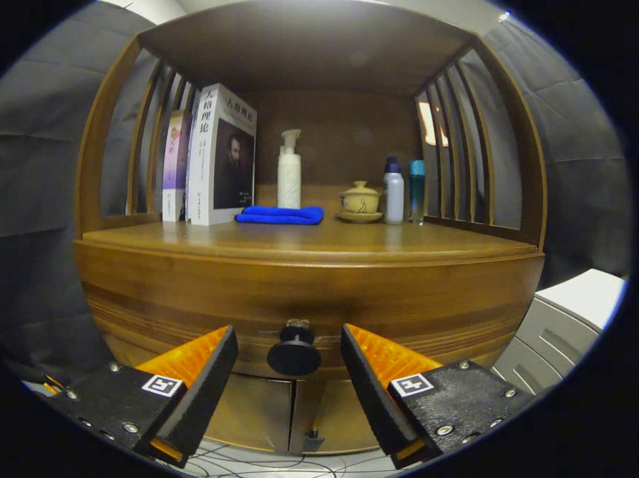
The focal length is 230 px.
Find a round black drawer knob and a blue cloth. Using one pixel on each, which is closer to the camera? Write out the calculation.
Round black drawer knob: pixel (293, 359), depth ~ 13.0 cm
Blue cloth: pixel (257, 214), depth ~ 39.0 cm
Comparison: 13.0 < 39.0
Answer: round black drawer knob
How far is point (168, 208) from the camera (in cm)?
37.7
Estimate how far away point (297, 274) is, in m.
0.168
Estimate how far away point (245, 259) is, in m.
0.176
